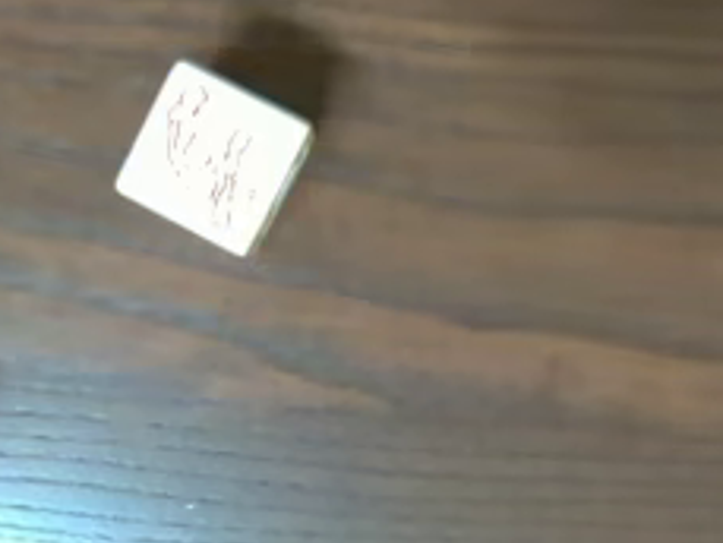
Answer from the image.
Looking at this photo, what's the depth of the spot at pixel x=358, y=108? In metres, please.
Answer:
approx. 0.234 metres
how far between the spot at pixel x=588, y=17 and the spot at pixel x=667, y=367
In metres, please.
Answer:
approx. 0.080 metres
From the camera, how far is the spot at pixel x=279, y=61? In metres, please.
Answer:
approx. 0.233 metres
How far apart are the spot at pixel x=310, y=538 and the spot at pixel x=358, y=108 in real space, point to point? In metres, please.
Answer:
approx. 0.100 metres
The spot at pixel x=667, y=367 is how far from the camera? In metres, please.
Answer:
approx. 0.237 metres
